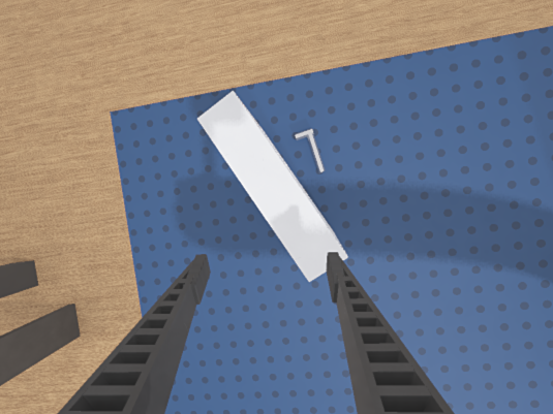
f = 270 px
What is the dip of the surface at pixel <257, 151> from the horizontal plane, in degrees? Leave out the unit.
0

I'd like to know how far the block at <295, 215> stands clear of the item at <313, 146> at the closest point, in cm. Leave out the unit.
3

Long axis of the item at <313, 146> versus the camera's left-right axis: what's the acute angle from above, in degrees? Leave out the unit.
72

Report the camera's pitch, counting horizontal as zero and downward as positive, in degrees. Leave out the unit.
82

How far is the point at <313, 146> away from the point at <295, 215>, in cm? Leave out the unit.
17

